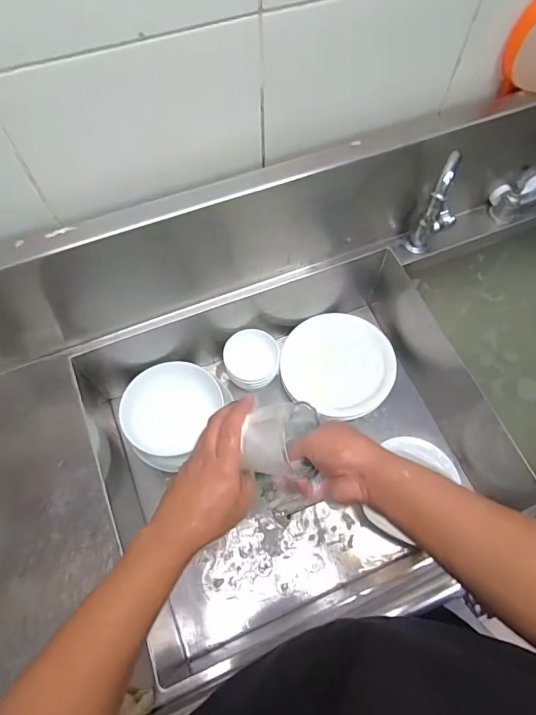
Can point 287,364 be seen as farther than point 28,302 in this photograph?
Yes

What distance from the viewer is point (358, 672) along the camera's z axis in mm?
269

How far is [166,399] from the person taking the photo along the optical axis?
843 mm

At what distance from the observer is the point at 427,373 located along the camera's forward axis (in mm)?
896

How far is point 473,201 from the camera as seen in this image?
0.928 metres

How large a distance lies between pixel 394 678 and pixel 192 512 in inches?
9.40

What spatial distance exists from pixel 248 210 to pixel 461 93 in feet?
1.532

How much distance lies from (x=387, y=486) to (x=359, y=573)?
445 mm

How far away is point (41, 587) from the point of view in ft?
1.976

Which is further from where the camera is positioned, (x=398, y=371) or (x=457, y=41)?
(x=398, y=371)

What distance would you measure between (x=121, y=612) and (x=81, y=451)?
0.342 m

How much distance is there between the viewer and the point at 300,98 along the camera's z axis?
2.398ft

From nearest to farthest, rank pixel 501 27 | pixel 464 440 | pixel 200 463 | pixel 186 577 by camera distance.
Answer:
pixel 200 463
pixel 501 27
pixel 186 577
pixel 464 440

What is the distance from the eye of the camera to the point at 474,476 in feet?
2.753

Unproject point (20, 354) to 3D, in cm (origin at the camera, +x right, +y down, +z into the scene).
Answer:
(-39.3, -0.3, 73.4)

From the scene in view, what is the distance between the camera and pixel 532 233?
970 mm

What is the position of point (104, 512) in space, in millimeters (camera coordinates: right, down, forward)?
(-232, 222, 642)

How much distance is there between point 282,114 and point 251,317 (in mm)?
369

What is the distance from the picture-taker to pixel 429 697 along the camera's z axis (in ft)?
0.788

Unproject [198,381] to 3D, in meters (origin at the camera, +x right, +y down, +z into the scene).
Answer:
(-0.131, 0.047, 0.855)

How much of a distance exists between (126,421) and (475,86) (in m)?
0.792

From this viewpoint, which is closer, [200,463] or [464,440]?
[200,463]

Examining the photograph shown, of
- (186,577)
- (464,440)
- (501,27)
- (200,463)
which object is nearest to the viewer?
(200,463)
